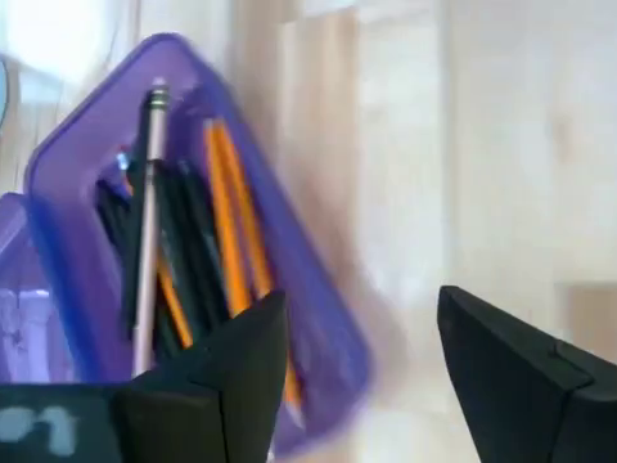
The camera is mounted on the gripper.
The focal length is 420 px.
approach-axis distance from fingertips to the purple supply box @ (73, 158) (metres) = 0.161
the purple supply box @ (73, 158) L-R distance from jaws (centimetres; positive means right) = -17.0
